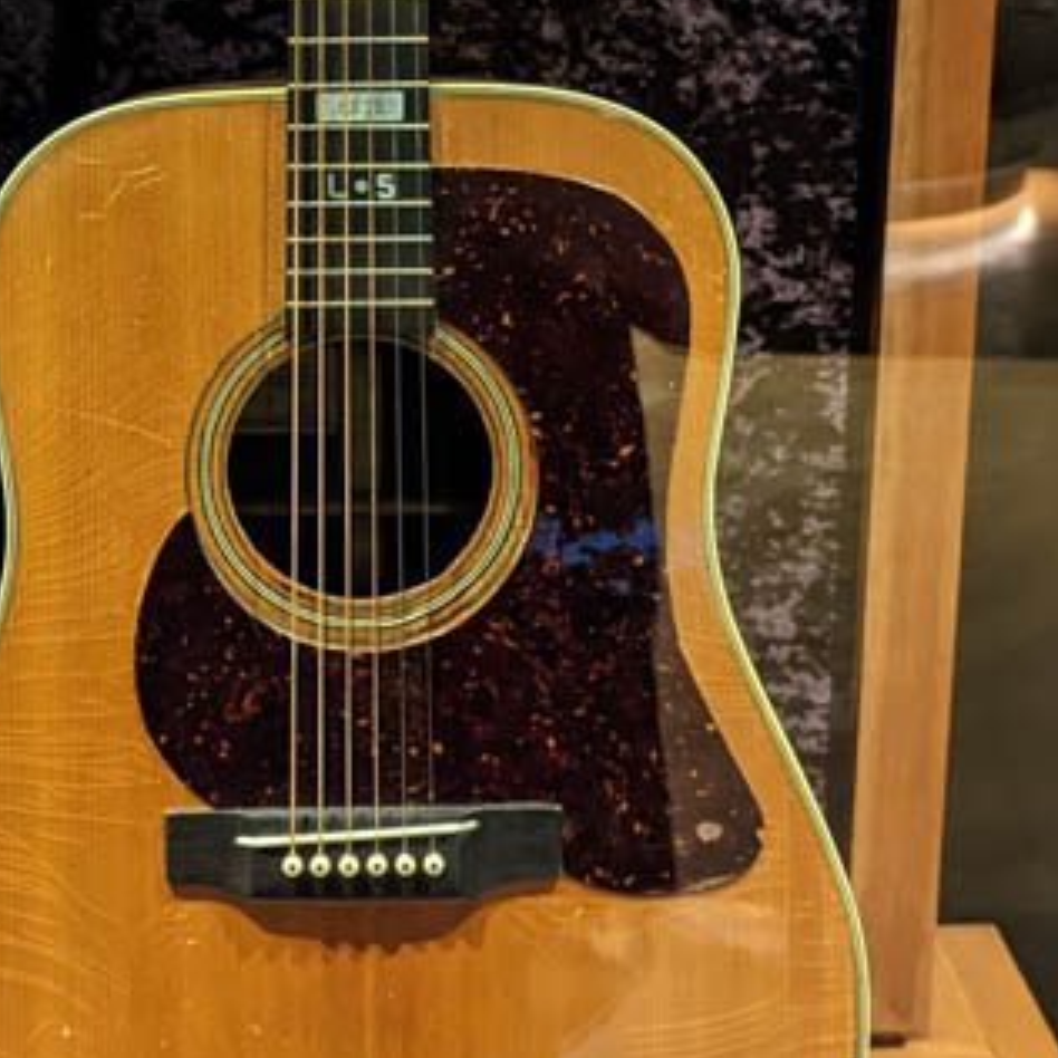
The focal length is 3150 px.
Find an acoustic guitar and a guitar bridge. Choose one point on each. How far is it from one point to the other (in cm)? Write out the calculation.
Acoustic guitar: pixel (363, 544), depth ~ 125.0 cm
Guitar bridge: pixel (359, 855), depth ~ 122.4 cm
Gap in the image plane ~ 11.8 cm
Depth gap = 125.0 - 122.4 = 2.6 cm
Total distance = sqrt(gap in the image plane**2 + depth gap**2) = sqrt(11.8**2 + 2.6**2) = 12.1 cm
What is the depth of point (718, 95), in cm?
142.3
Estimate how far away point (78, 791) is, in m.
1.230
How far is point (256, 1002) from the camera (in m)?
1.227
